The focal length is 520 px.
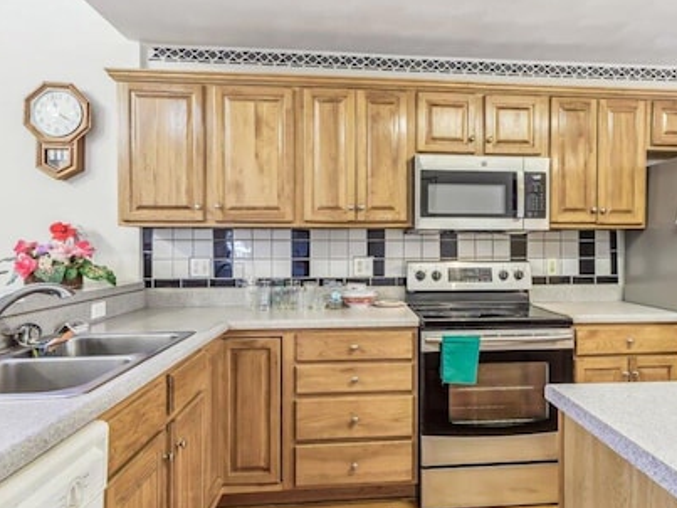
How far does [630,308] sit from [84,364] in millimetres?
2546

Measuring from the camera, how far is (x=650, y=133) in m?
2.69

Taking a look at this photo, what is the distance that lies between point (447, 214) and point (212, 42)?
1.59 metres

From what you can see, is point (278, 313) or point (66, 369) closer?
point (66, 369)

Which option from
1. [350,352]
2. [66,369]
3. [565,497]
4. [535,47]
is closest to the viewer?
[565,497]

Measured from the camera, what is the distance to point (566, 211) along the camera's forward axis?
8.90ft

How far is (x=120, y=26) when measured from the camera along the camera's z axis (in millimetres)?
2767

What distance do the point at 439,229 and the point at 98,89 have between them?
78.0 inches

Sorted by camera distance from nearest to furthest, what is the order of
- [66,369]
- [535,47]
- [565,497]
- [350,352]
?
[565,497] → [66,369] → [350,352] → [535,47]

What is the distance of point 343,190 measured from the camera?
2.69 meters

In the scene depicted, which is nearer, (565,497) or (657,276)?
(565,497)

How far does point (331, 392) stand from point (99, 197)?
5.46ft

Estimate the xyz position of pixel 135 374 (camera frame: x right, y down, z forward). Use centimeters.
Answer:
(-52, 31, 141)

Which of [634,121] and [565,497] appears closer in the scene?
[565,497]

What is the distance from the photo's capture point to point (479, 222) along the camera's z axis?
2.64 m

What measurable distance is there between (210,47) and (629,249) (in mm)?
2708

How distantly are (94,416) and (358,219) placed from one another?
68.3 inches

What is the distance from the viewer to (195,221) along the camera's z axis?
270 cm

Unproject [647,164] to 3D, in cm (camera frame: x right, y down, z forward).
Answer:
(179, -52, 280)

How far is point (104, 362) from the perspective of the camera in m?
1.65

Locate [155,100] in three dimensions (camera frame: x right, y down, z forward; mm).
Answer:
(-891, -761, 2691)

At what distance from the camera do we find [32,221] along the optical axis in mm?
2966

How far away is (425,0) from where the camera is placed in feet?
7.69
